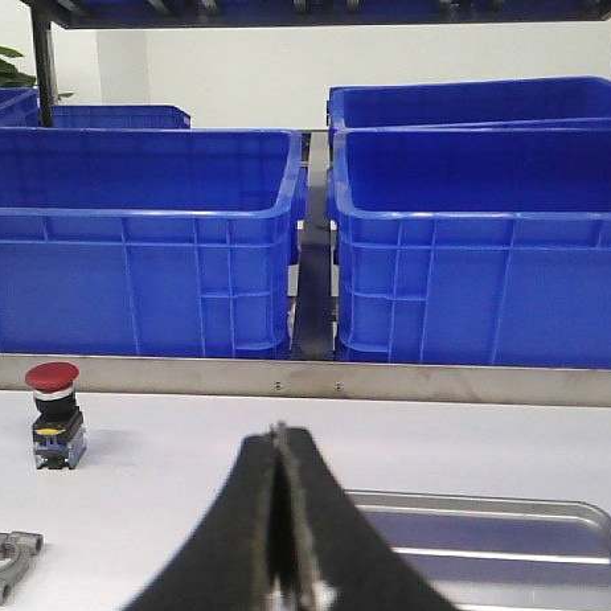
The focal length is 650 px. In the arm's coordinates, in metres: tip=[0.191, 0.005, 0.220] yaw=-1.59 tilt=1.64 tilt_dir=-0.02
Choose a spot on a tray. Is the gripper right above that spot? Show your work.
Tray: at (536, 561)
Spot straight below the gripper: below the picture
Error right in the picture ≈ 0.152 m
Error up in the picture ≈ 0.235 m
Picture right, in the arm's axes = (cos(yaw), sin(yaw)) = (cos(-1.59), sin(-1.59)) = (-0.019, -1.000)
Picture up, in the arm's axes = (-sin(yaw), cos(yaw)) = (1.000, -0.019)
Move = error right × picture right + error up × picture up = 0.152 × (-0.019, -1.000) + 0.235 × (1.000, -0.019) = (0.232, -0.156) m
Target = tip + move = (0.191, 0.005) + (0.232, -0.156) = (0.423, -0.151) m
Distance to move = √(0.232² + (-0.156)²) = 0.280 m
Lined up (within 0.02 m)? 0.280 ≥ 0.02, so no
